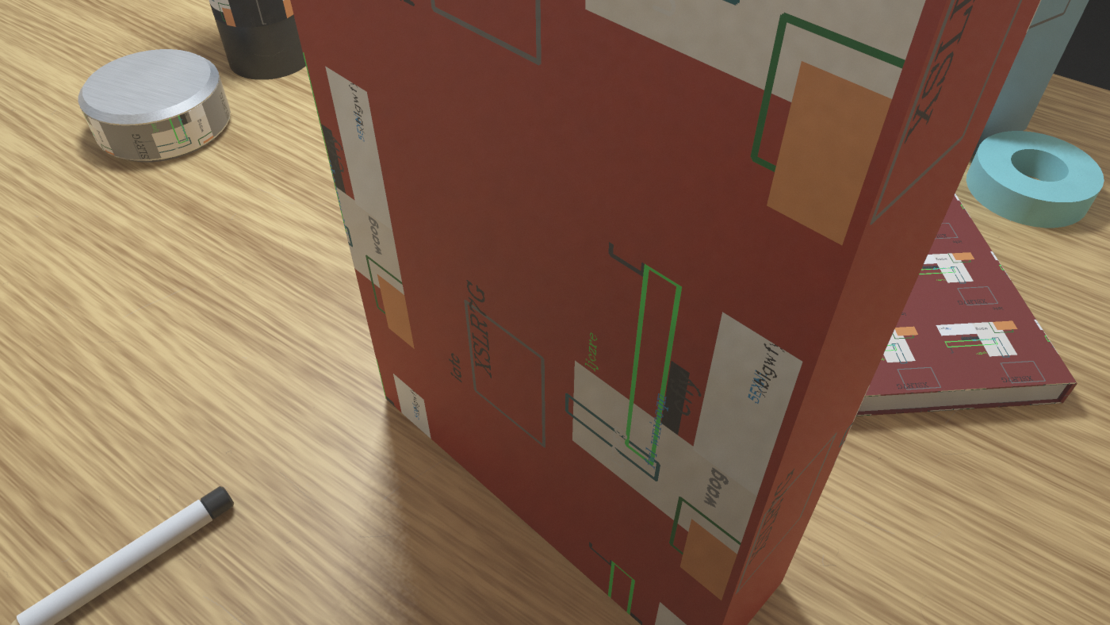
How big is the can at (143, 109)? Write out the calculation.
True size ≈ 8.2 cm
Edge pixels: (90, 127), (221, 83)
Size in pixels = √((221 − 90)² + (127 − 83)²) = 138 px
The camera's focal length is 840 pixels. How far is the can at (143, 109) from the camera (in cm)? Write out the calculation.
Depth = focal length × true size ÷ size in pixels = 840 × 8.2 ÷ 138 = 49.9 cm
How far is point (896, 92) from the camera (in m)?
0.131
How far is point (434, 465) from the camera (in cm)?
37.5
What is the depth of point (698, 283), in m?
0.190
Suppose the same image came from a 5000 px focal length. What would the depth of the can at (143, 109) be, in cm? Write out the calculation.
Depth = focal length × true size ÷ size in pixels = 5000 × 8.2 ÷ 138 = 297.1 cm
